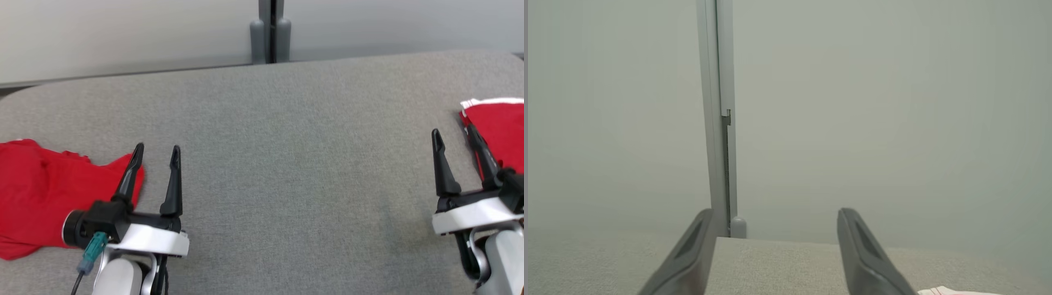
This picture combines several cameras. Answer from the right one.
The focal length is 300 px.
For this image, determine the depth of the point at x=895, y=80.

Roughly 62.8cm.

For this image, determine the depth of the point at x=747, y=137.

Roughly 67.3cm.

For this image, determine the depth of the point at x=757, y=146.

Roughly 67.7cm.

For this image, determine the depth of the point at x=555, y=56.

Roughly 63.1cm.

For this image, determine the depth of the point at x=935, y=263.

Roughly 37.9cm.

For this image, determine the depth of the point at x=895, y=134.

Roughly 65.3cm.

